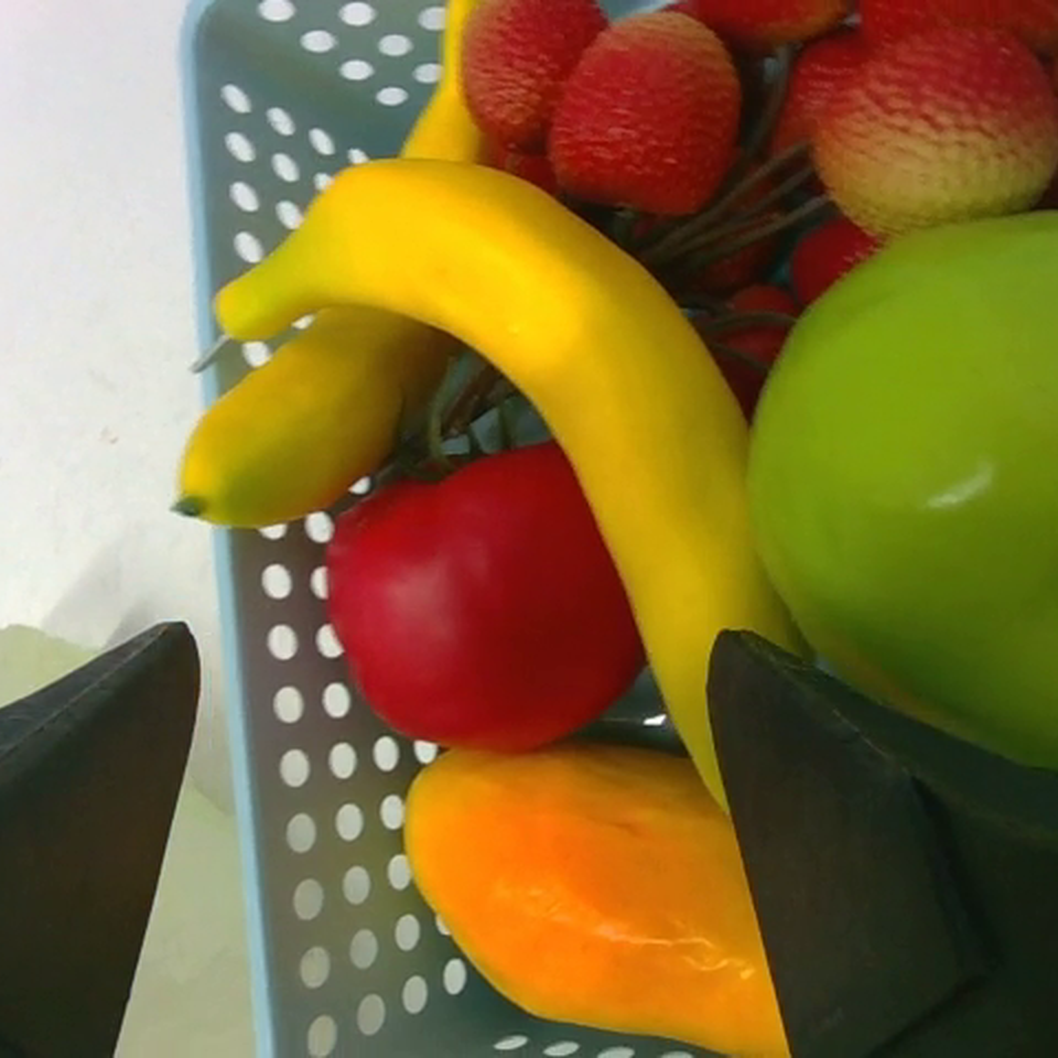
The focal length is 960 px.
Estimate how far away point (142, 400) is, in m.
0.393
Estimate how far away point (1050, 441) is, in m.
0.112
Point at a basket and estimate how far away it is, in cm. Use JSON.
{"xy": [309, 71], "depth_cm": 27.4}
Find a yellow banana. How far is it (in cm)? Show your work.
Pixel: (433, 241)
Edges: (322, 193), (804, 651)
Span in pixels = √((804 - 322)² + (651 - 193)²) = 665 px
Physical span ≈ 12.8 cm
Depth = focal length · physical span / span in pixels = 960 · 12.8 / 665 = 18.5 cm
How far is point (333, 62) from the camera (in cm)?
27.4
